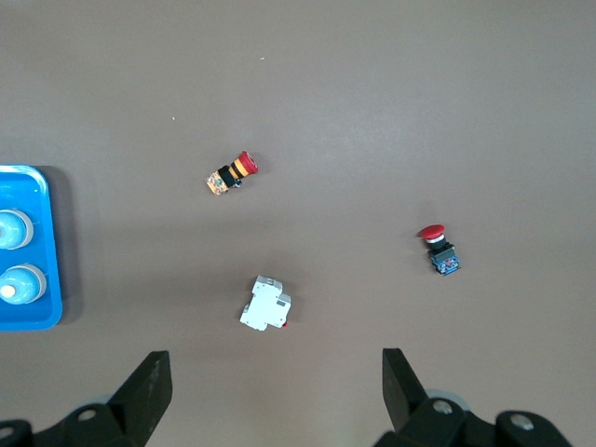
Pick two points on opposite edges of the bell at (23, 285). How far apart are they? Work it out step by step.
True span ≈ 6.1 cm
Opposite edges: (23, 264), (23, 304)
Span in pixels = 304 - 264 = 40 px
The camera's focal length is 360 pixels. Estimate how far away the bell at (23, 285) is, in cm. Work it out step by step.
Distance = focal length * true span / span in pixels = 360 * 6.1 / 40 = 54.9 cm
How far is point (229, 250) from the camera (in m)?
0.597
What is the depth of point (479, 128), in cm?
57.5
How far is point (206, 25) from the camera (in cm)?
54.4
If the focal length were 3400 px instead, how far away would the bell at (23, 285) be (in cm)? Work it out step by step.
Distance = focal length * true span / span in pixels = 3400 * 6.1 / 40 = 518.5 cm
